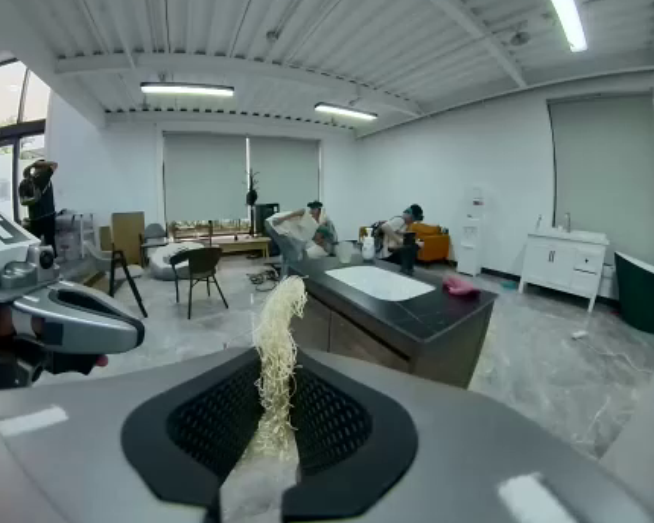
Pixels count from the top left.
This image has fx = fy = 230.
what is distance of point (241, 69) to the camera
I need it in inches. 81.3 inches
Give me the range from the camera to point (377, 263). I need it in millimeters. 1217 millimeters
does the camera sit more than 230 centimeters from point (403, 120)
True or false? true
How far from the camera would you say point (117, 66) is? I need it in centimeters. 127.7 centimeters
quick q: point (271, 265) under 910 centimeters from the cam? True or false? true
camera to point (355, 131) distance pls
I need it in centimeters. 525.4 centimeters
